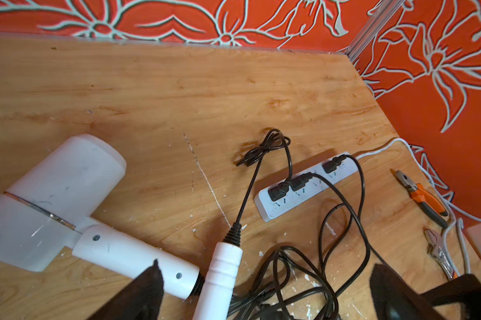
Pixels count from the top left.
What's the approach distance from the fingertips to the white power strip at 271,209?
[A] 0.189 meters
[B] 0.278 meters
[A]
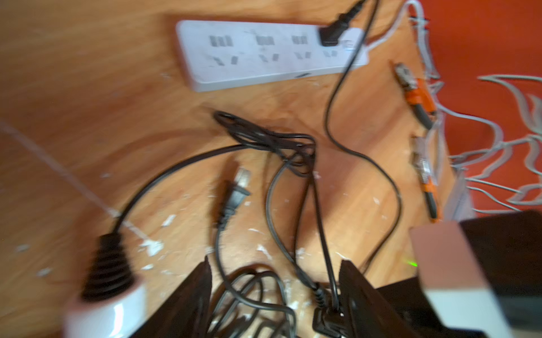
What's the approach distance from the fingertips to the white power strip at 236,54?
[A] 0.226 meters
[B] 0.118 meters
[B]
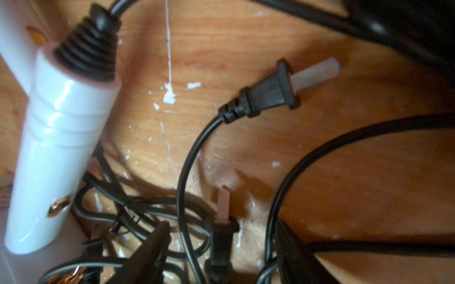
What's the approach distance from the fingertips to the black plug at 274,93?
0.016 meters
